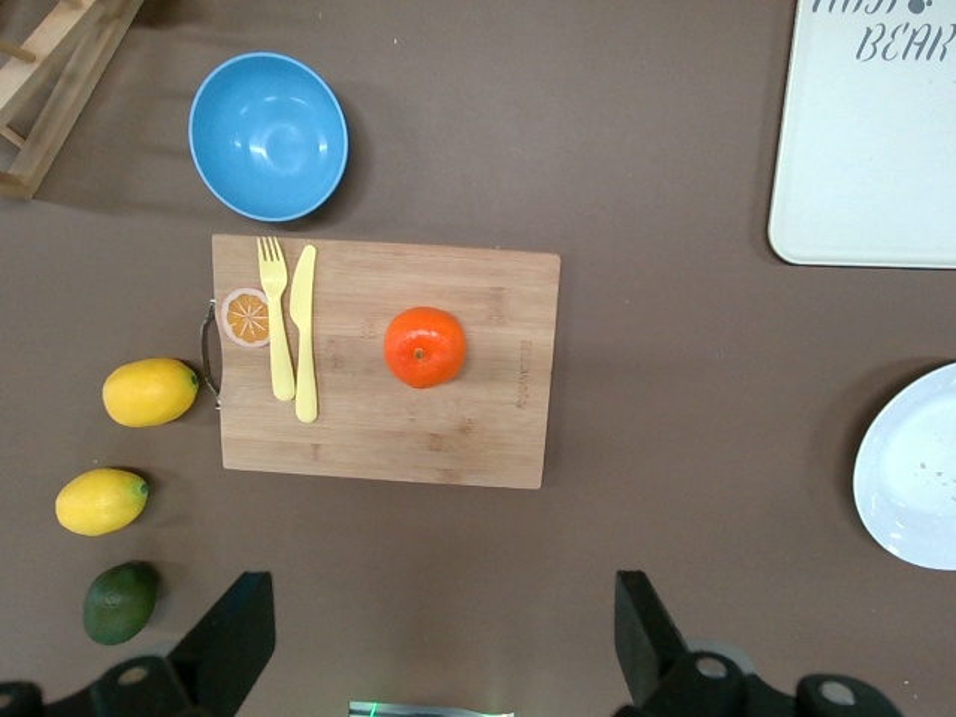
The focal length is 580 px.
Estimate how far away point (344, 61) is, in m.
0.515
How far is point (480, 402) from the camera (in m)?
0.573
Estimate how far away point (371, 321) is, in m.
0.556
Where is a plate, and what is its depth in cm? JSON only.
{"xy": [904, 477], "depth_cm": 59.1}
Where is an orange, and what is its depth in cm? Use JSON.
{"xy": [426, 347], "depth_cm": 50.3}
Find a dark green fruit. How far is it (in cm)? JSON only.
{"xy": [121, 596], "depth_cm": 58.1}
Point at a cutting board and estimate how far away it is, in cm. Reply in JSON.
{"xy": [472, 429], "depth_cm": 58.0}
